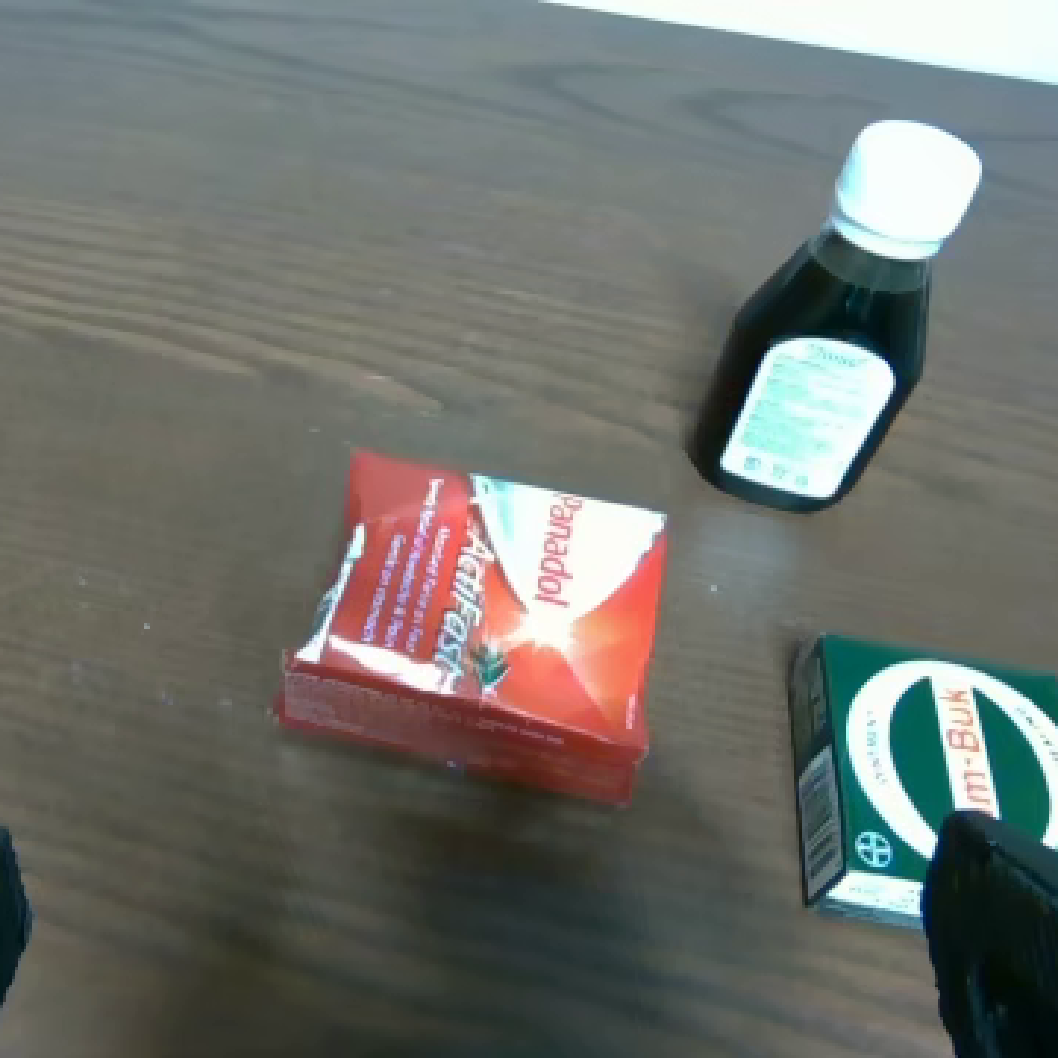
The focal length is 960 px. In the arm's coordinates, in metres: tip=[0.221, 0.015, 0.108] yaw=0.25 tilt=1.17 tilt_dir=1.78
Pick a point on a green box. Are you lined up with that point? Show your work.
Green box: pixel (930, 733)
Going straight down, the gripper lands: below the image
Error right in the image ≈ 0.122 m
Error up in the image ≈ 0.073 m
Image right, in the arm's axes = (cos(yaw), sin(yaw)) = (cos(0.25), sin(0.25)) = (0.969, 0.247)
Image up, in the arm's axes = (-sin(yaw), cos(yaw)) = (-0.247, 0.969)
Move = error right · image right + error up · image up = 0.122 · (0.969, 0.247) + 0.073 · (-0.247, 0.969) = (0.100, 0.101) m
Goal = tip + move = (0.221, 0.015) + (0.100, 0.101) = (0.321, 0.116) m
Distance to move = √(0.100² + 0.101²) = 0.142 m
Lined up (within 0.02 m)? 0.142 ≥ 0.02, so no
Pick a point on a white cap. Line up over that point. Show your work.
White cap: pixel (909, 171)
Going straight down, the gripper lands: below the image
Error right in the image ≈ 0.110 m
Error up in the image ≈ 0.177 m
Image right, in the arm's axes = (cos(yaw), sin(yaw)) = (cos(0.25), sin(0.25)) = (0.969, 0.247)
Image up, in the arm's axes = (-sin(yaw), cos(yaw)) = (-0.247, 0.969)
Move = error right · image right + error up · image up = 0.110 · (0.969, 0.247) + 0.177 · (-0.247, 0.969) = (0.063, 0.199) m
Goal = tip + move = (0.221, 0.015) + (0.063, 0.199) = (0.284, 0.214) m
Distance to move = √(0.063² + 0.199²) = 0.209 m
Lined up already (within 0.02 m)? 0.209 ≥ 0.02, so no
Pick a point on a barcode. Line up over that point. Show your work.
Barcode: pixel (818, 777)
Going straight down, the gripper lands: below the image
Error right in the image ≈ 0.099 m
Error up in the image ≈ 0.067 m
Image right, in the arm's axes = (cos(yaw), sin(yaw)) = (cos(0.25), sin(0.25)) = (0.969, 0.247)
Image up, in the arm's axes = (-sin(yaw), cos(yaw)) = (-0.247, 0.969)
Move = error right · image right + error up · image up = 0.099 · (0.969, 0.247) + 0.067 · (-0.247, 0.969) = (0.079, 0.089) m
Goal = tip + move = (0.221, 0.015) + (0.079, 0.089) = (0.300, 0.104) m
Distance to move = √(0.079² + 0.089²) = 0.119 m
Lined up already (within 0.02 m)? 0.119 ≥ 0.02, so no
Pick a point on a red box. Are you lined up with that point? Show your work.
Red box: pixel (474, 659)
Going straight down, the gripper lands: below the image
Error right in the image ≈ 0.015 m
Error up in the image ≈ 0.083 m
Image right, in the arm's axes = (cos(yaw), sin(yaw)) = (cos(0.25), sin(0.25)) = (0.969, 0.247)
Image up, in the arm's axes = (-sin(yaw), cos(yaw)) = (-0.247, 0.969)
Move = error right · image right + error up · image up = 0.015 · (0.969, 0.247) + 0.083 · (-0.247, 0.969) = (-0.006, 0.084) m
Goal = tip + move = (0.221, 0.015) + (-0.006, 0.084) = (0.215, 0.099) m
Distance to move = √((-0.006)² + 0.084²) = 0.084 m
Lined up (within 0.02 m)? 0.084 ≥ 0.02, so no
